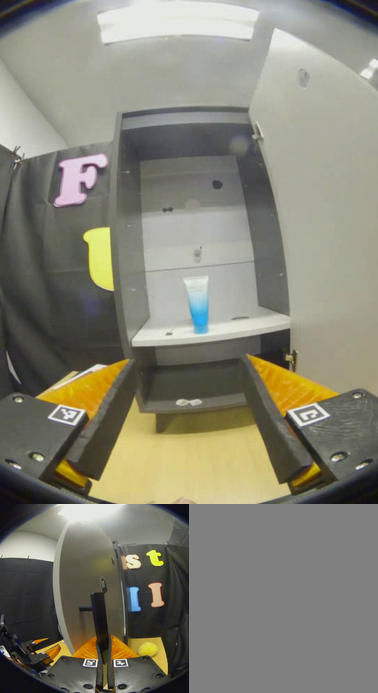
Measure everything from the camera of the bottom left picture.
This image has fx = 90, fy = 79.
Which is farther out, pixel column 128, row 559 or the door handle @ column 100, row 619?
Pixel column 128, row 559.
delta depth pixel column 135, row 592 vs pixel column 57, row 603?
23.9 inches.
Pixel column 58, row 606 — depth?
3.9 inches.
